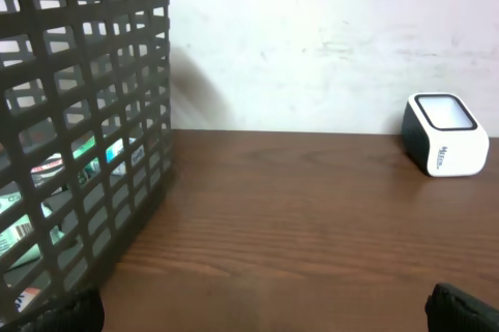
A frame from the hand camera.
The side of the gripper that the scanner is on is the right.
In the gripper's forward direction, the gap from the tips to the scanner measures 367 mm.
